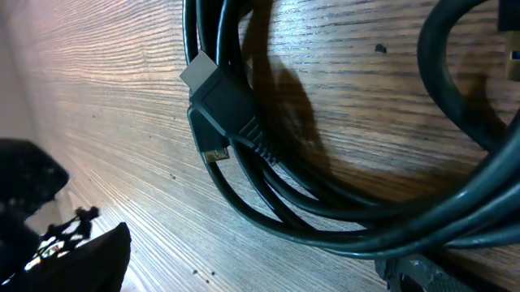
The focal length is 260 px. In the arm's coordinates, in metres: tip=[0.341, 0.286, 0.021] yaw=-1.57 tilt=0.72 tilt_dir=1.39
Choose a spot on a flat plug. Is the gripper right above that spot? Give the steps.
Flat plug: pixel (220, 109)
Spot straight below the gripper: (284, 221)
Gap right in the image: about -0.025 m
Gap up in the image: about 0.044 m
Image right, in the arm's axes = (cos(yaw), sin(yaw)) = (cos(-1.57), sin(-1.57)) = (0.001, -1.000)
Image up, in the arm's axes = (-sin(yaw), cos(yaw)) = (1.000, 0.001)
Move = gap right * image right + gap up * image up = -0.025 * (0.001, -1.000) + 0.044 * (1.000, 0.001) = (0.044, 0.025) m
Target = tip + move = (0.341, 0.286) + (0.044, 0.025) = (0.385, 0.311) m
Length of the move = sqrt(0.044^2 + 0.025^2) = 0.051 m
Lined up (within 0.02 m)? 0.051 >= 0.02, so no
